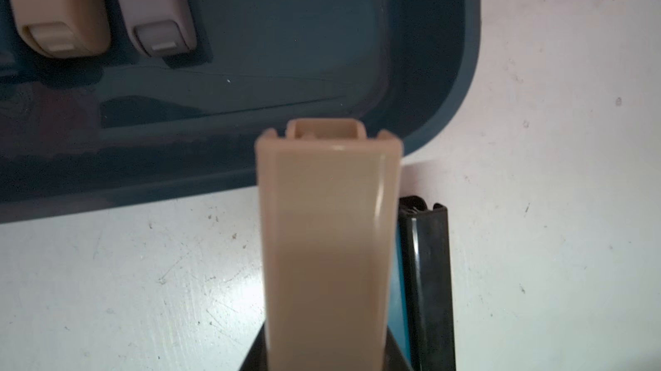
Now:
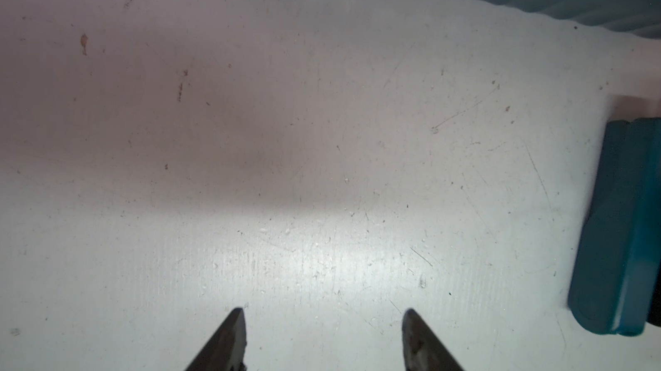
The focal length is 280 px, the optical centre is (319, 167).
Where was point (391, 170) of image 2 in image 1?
[130, 331]
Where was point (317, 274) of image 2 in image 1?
out of view
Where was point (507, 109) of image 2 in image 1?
[234, 236]
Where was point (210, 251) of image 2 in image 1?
out of view
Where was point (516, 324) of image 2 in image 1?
out of view
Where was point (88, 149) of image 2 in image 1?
out of view
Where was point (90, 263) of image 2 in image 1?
out of view
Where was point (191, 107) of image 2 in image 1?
out of view
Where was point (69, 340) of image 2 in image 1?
out of view
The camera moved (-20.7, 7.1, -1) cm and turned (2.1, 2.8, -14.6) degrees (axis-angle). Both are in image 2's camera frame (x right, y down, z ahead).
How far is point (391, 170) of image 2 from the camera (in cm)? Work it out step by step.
In image 1: (130, 331)
Lens distortion: small, but non-square pixels can throw off triangulation
Estimated depth ≈ 18.8 cm
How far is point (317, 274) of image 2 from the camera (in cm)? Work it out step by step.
In image 1: out of view, so can't triangulate
Estimated depth ≈ 18.8 cm
